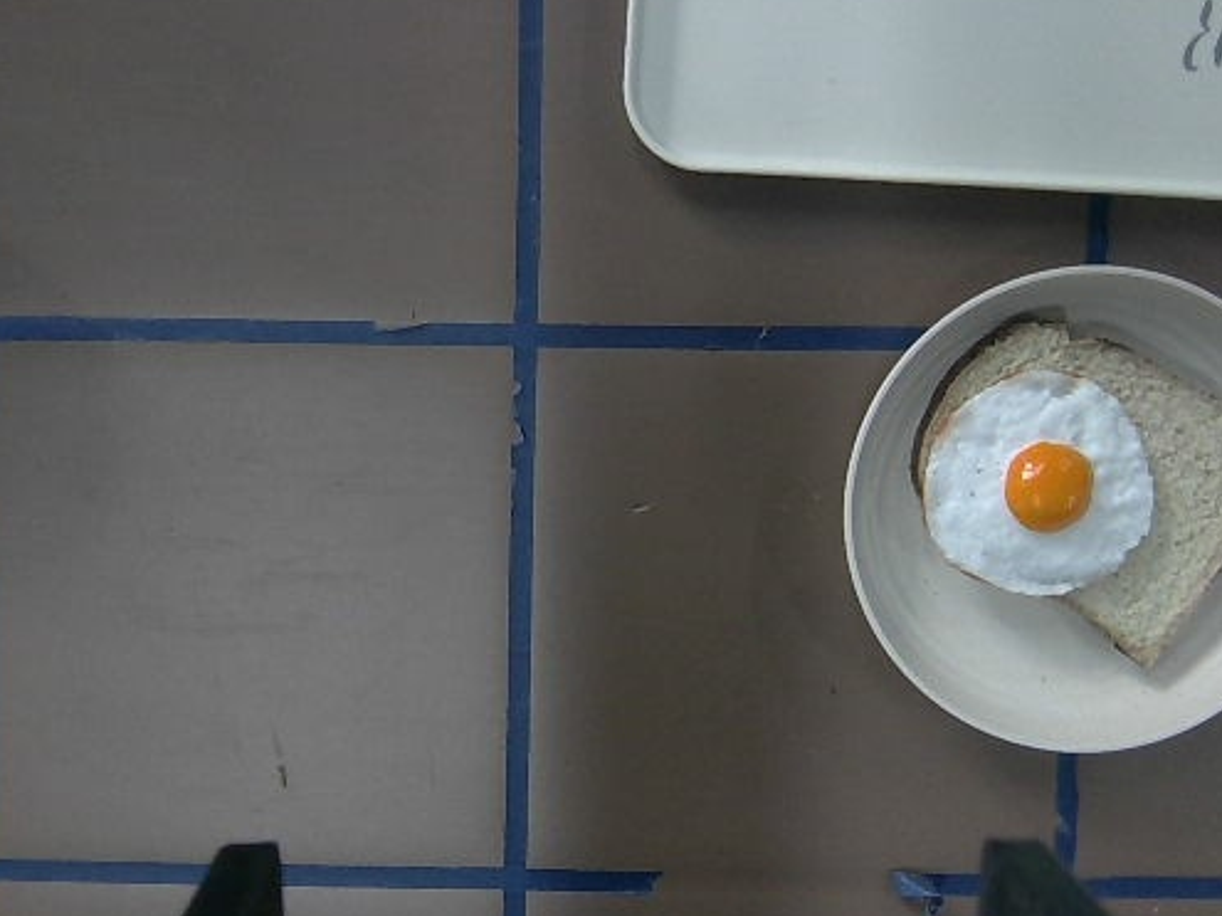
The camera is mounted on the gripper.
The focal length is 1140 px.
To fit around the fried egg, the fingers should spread 90 mm.
